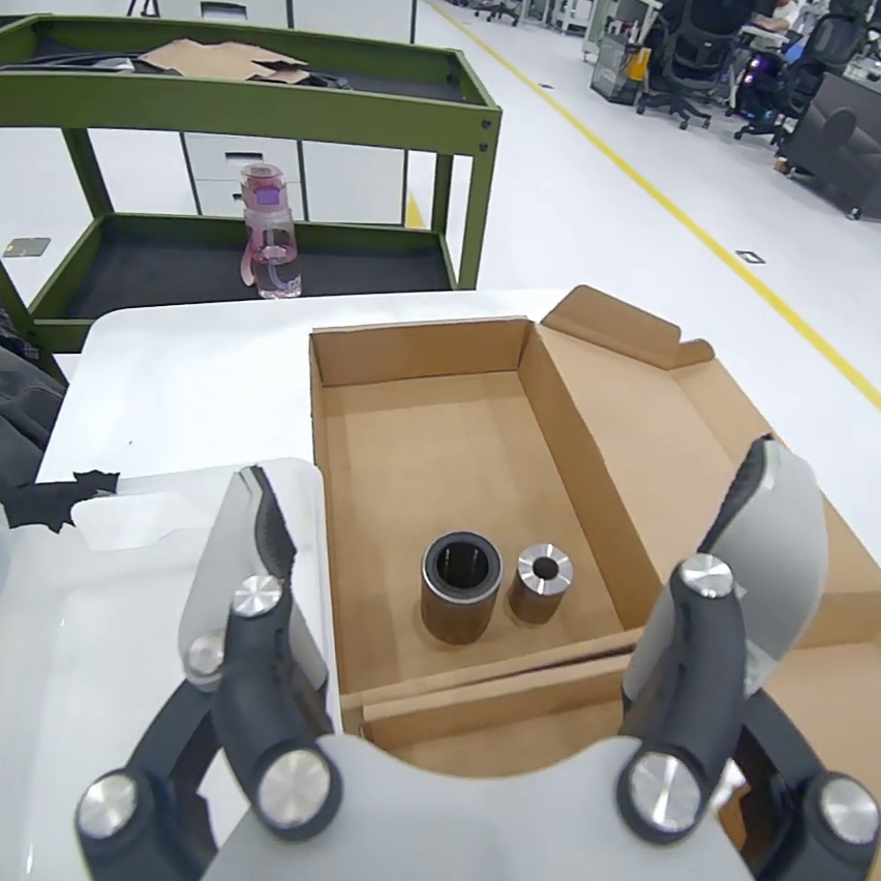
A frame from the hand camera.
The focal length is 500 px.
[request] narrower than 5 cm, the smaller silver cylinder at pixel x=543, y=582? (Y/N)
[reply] Y.
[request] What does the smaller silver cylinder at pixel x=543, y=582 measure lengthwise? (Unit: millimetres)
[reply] It measures roughly 61 mm.
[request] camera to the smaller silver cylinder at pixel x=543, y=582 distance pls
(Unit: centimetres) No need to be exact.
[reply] Looks like 34 cm.
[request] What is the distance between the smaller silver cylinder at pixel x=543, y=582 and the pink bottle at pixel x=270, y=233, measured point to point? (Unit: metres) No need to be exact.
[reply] roughly 0.77 m
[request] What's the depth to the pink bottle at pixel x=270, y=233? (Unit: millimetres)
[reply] Looks like 801 mm.
